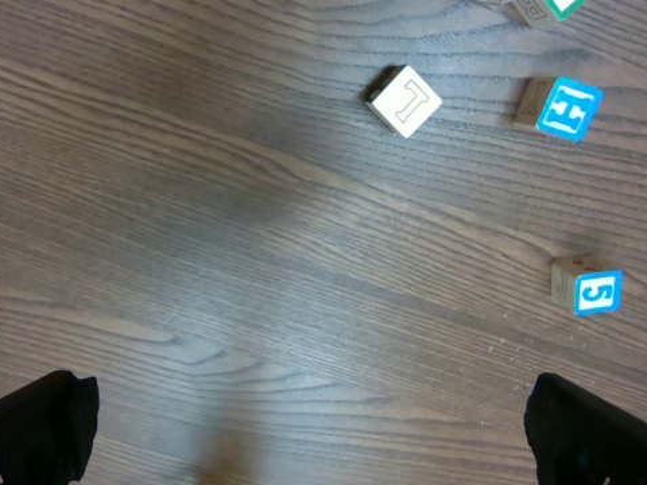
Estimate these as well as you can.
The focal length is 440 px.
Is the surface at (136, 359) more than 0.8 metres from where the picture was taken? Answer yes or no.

no

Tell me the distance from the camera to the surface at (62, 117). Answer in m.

Looks like 0.276 metres.

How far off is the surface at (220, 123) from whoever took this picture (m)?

Approximately 0.283 metres.

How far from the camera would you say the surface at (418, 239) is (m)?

About 0.319 metres from the camera.

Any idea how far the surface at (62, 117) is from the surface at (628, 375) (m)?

My estimate is 0.470 metres.

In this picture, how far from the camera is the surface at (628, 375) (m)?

Roughly 0.370 metres from the viewpoint.

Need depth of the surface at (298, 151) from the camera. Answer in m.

It's roughly 0.293 metres from the lens.

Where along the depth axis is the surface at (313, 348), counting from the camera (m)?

0.345 metres.

